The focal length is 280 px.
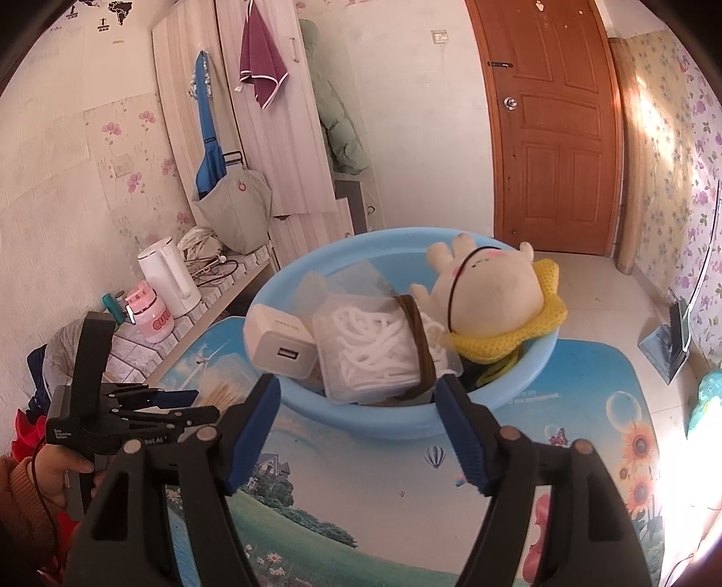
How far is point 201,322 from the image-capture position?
0.75m

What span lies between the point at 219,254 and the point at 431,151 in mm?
1186

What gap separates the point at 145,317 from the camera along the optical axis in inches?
22.14

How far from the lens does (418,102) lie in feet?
3.78

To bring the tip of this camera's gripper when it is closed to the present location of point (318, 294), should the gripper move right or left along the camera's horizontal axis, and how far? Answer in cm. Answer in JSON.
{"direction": "left", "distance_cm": 3.0}

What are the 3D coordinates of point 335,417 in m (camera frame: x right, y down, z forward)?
(-0.011, 0.055, 0.127)

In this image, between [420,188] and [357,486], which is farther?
[420,188]

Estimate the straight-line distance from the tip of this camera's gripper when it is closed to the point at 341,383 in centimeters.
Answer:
1.0

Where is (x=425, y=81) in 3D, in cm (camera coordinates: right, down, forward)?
(35.5, -116.3, 106.5)

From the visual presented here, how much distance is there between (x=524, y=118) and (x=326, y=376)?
161.8 centimetres

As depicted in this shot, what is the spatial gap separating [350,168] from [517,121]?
0.95 m

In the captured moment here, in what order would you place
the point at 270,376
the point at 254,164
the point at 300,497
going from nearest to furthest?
the point at 270,376
the point at 300,497
the point at 254,164

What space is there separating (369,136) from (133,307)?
1395 millimetres

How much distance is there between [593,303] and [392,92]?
1487mm

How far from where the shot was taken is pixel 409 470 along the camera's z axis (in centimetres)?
17.9

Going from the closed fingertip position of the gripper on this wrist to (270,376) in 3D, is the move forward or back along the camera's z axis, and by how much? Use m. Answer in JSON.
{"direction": "back", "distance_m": 0.020}

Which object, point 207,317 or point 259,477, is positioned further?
point 207,317

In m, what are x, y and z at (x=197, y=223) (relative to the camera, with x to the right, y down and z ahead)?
(-0.755, -0.381, 1.110)

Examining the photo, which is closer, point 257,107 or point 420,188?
point 257,107

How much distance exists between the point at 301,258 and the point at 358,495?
0.779 feet

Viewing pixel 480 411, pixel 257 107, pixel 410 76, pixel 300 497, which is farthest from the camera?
pixel 410 76

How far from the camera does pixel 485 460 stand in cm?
6.4

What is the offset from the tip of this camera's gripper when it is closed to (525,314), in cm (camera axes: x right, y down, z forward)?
(9.9, -3.1, 1.5)

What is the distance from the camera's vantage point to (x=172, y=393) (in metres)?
0.23

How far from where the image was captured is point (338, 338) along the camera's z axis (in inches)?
5.62

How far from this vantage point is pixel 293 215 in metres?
1.02

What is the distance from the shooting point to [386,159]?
140.0 centimetres
